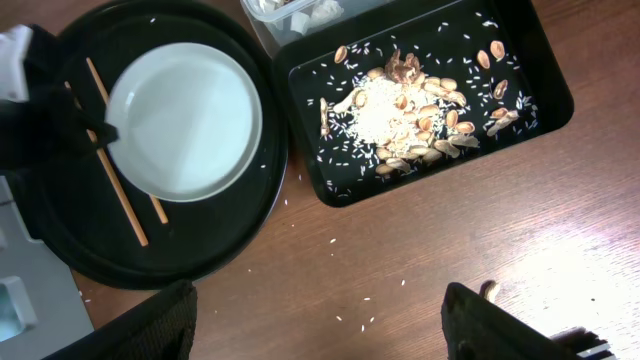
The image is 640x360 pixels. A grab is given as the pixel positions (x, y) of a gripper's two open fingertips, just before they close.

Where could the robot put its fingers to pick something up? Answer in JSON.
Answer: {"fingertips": [[246, 224], [263, 237]]}

